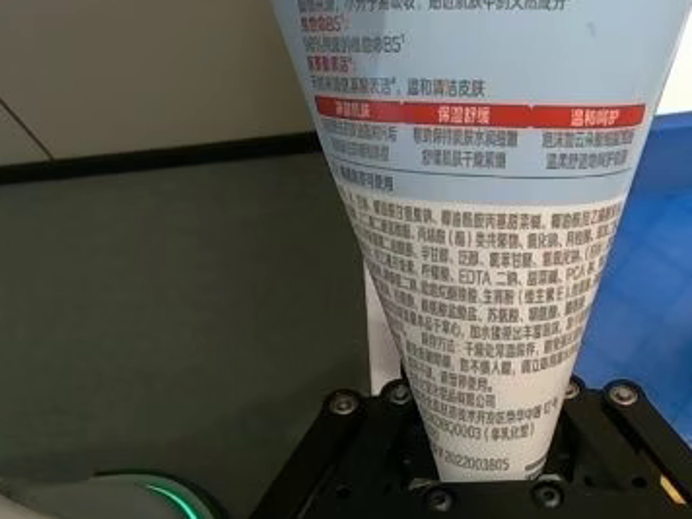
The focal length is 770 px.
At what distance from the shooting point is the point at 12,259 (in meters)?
1.468

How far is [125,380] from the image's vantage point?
1.303 metres

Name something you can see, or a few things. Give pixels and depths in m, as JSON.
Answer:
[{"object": "facial cleanser tube", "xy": [475, 411], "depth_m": 0.130}]

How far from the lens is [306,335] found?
1253mm

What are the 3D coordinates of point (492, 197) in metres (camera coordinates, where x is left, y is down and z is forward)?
(-0.021, -0.009, 0.108)

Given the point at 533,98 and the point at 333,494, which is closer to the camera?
the point at 533,98

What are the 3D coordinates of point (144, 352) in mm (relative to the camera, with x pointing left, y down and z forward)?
(327, 153, 1316)

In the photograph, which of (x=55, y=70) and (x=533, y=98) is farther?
(x=55, y=70)

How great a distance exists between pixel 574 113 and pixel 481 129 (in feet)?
0.043

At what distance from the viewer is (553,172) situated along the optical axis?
0.105 m

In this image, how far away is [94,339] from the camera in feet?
4.435

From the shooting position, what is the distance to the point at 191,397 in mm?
1260

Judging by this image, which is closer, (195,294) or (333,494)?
(333,494)

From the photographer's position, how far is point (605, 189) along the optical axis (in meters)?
0.110

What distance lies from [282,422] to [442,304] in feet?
3.643

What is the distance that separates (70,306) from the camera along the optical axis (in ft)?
4.572

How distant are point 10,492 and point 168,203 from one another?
0.631 m

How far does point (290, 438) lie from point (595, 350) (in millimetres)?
848
